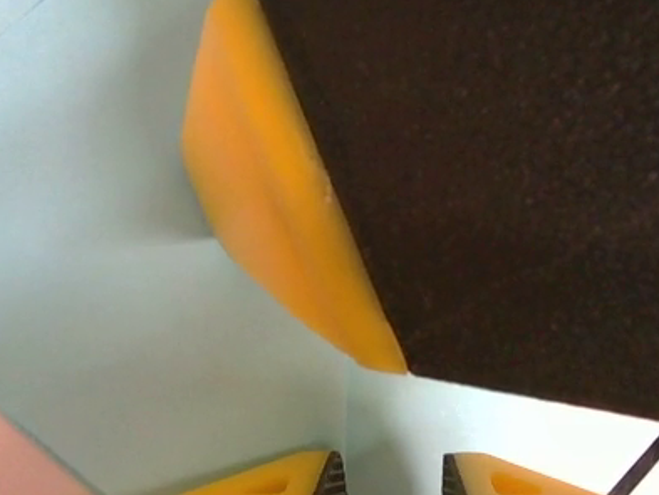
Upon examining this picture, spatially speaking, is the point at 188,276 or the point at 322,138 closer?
the point at 322,138

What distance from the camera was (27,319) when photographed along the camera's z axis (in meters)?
0.081

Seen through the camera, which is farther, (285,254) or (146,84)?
(146,84)

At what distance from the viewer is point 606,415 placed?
11.3 cm

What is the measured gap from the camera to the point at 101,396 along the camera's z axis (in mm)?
84

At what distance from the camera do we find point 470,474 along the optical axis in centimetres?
8.0

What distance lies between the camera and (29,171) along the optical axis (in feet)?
0.267

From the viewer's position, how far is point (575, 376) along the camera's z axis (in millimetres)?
48

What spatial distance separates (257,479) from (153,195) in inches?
1.48

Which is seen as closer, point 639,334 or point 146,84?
point 639,334

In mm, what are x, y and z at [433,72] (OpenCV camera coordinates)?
(7, -12, 44)

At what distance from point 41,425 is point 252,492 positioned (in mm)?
27

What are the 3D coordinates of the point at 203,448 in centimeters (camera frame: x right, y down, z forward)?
(-1.6, 2.6, 8.9)

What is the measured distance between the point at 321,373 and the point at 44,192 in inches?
1.69

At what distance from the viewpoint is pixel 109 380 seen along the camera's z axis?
3.34 inches

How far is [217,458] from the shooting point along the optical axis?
0.293 feet

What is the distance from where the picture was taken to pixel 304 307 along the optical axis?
0.064 meters

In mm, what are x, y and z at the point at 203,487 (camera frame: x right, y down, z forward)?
(-15, 28, 80)

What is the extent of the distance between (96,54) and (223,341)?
40 mm
